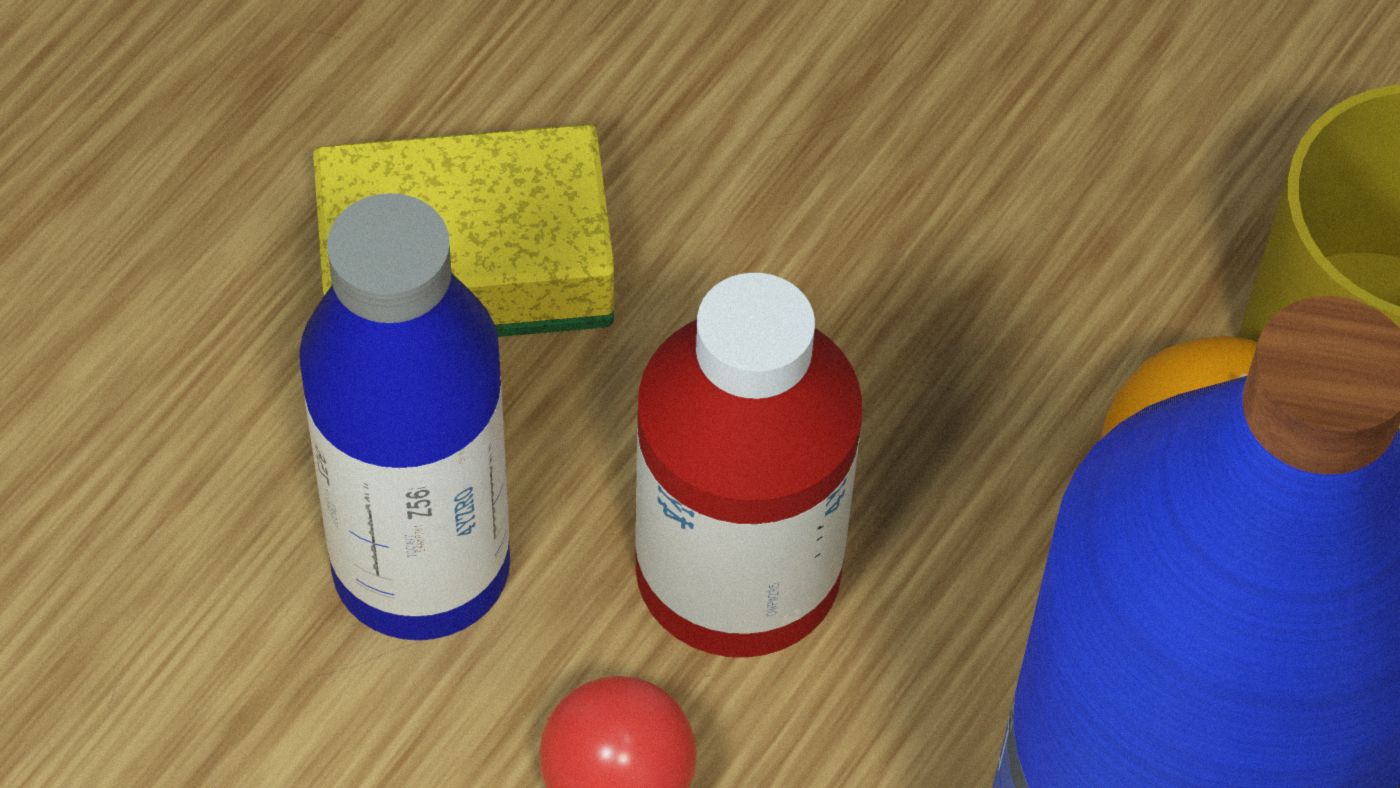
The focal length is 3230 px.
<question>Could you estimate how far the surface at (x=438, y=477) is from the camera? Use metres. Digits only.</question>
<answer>0.844</answer>
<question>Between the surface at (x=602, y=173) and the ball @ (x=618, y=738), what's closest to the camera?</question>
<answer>ball @ (x=618, y=738)</answer>
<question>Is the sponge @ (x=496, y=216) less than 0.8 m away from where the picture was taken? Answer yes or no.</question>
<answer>no</answer>
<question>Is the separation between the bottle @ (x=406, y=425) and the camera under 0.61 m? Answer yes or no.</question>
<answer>no</answer>
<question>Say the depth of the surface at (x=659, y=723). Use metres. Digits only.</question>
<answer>0.862</answer>
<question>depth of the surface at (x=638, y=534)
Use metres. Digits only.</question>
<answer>0.904</answer>
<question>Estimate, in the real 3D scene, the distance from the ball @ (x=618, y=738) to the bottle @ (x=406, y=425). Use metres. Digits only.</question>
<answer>0.105</answer>
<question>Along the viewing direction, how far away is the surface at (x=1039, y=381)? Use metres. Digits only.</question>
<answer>0.969</answer>
